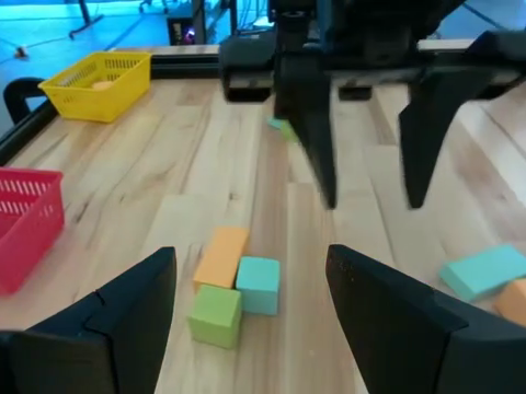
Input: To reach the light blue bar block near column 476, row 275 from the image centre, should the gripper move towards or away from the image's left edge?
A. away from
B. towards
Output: A
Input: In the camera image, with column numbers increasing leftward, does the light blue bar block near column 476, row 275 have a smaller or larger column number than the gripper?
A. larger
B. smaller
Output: B
